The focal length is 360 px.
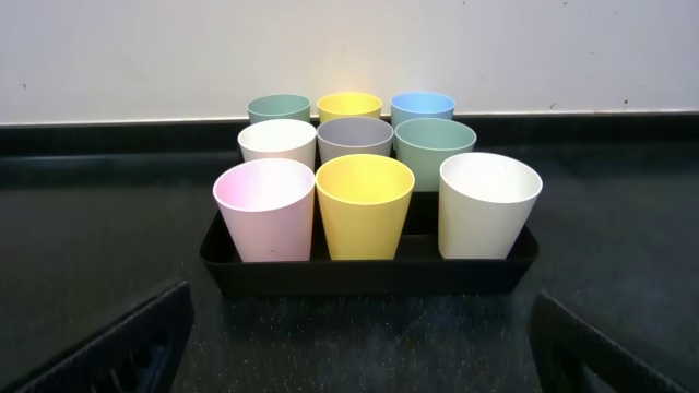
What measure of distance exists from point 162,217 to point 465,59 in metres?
0.411

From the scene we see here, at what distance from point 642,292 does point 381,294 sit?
0.214m

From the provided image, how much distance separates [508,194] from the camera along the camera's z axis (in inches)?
11.20

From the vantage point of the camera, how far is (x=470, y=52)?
1.449 feet

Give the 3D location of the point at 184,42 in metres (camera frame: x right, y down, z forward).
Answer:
(-0.197, -0.194, 0.438)

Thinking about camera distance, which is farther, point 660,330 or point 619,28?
point 619,28

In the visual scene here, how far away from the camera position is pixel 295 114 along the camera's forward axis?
381 millimetres

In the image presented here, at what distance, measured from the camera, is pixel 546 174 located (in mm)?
442

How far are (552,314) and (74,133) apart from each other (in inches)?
23.79

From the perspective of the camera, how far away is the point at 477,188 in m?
0.298

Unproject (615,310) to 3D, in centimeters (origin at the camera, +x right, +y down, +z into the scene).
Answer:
(21.3, 8.8, 27.3)

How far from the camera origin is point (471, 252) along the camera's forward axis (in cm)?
27.7

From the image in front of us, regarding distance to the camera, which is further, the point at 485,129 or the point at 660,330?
the point at 485,129

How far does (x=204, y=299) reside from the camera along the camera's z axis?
29.5cm

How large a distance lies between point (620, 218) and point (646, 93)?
22.6 centimetres

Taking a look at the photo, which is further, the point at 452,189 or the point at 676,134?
the point at 676,134

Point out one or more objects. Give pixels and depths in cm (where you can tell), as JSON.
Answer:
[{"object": "white cup", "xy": [488, 204], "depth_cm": 24.4}, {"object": "pink cup", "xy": [264, 210]}, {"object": "tray", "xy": [371, 272], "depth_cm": 27.5}, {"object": "yellow cup", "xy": [366, 204], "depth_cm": 24.4}]

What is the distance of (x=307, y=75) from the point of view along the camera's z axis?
457 millimetres
